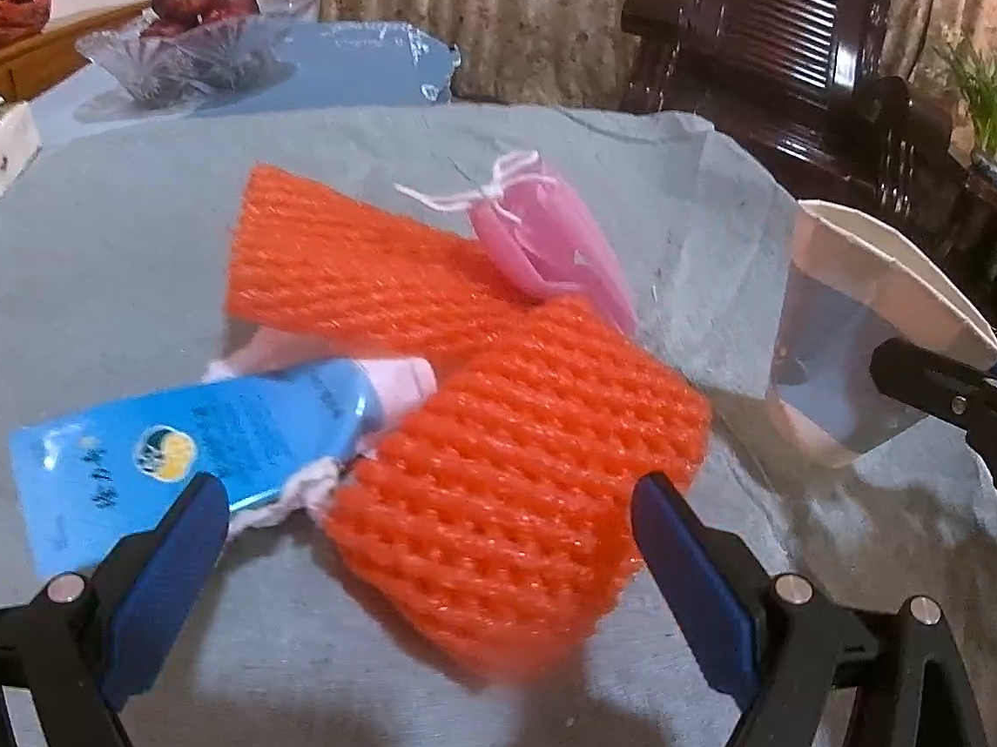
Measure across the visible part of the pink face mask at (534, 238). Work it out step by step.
Physical span ~ 4.2 cm
Endpoints: (504, 275), (574, 189)
Apparent span = sqrt((574 - 504)**2 + (275 - 189)**2) = 111 px
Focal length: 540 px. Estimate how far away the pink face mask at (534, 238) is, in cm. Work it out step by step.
Distance = focal length * physical span / apparent span = 540 * 4.2 / 111 = 20.4 cm
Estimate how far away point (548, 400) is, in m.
0.140
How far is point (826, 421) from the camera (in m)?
0.149
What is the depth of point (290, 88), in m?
0.506
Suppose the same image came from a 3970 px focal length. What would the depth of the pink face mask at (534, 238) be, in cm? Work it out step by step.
Distance = focal length * physical span / apparent span = 3970 * 4.2 / 111 = 150.2 cm
